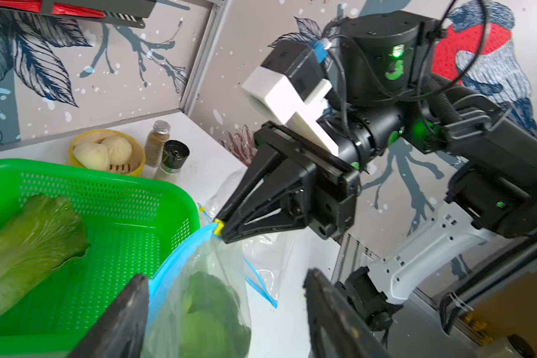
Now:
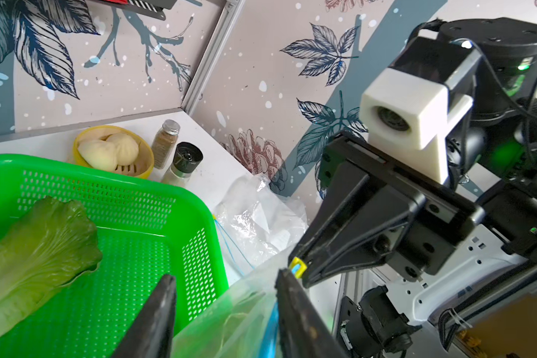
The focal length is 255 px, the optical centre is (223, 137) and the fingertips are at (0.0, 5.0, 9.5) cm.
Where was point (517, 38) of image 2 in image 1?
[389, 30]
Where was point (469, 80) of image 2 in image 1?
[317, 69]
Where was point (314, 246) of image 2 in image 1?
[234, 211]
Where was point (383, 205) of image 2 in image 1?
[282, 173]
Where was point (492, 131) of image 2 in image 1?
[407, 109]
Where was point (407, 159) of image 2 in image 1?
[307, 137]
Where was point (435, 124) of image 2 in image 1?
[290, 104]
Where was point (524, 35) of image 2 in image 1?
[397, 27]
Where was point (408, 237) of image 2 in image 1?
[317, 201]
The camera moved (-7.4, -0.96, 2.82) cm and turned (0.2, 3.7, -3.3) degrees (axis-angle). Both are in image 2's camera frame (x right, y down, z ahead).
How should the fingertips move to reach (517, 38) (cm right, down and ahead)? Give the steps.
In image 1: (389, 30)
Lens distortion: small
Corrected for the turn = (389, 30) rotated by (-0.2, -3.7, 3.3) degrees = (372, 44)
Shift in x = 372 - 517 = -145 px
Pixels from centre = 372 - 223 = 149 px
Depth = (focal length * move right - pixels from centre * move ahead) / shift = (255 * (-7.4) - 149 * 2.82) / (-145) = (-1887 - 420.18) / (-145) = -2307.18 / (-145) = 15.9 cm
Right of the camera: about 18.4 cm
Down from the camera: about -5.8 cm
From the fingertips = (right, down, depth) - fingertips = (18.4, -5.8, 15.9) - (0.0, 5.0, 9.5) = (18.4, -10.8, 6.4) cm
Between the fingers? no
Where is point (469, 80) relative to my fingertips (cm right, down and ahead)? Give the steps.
In image 1: (317, 69)
Lens distortion: small
Corrected for the turn = (317, 69) rotated by (-0.2, -3.7, 3.3) degrees = (302, 76)
Shift in x = 302 - 469 = -167 px
Pixels from centre = 302 - 223 = 79 px
Depth = (focal length * move right - pixels from centre * move ahead) / shift = (255 * (-7.4) - 79 * 2.82) / (-167) = (-1887 - 222.78) / (-167) = -2109.78 / (-167) = 12.6 cm
Right of the camera: about 12.2 cm
Down from the camera: about -2.6 cm
From the fingertips = (right, down, depth) - fingertips = (12.2, -2.6, 12.6) - (0.0, 5.0, 9.5) = (12.2, -7.6, 3.1) cm
Between the fingers? no
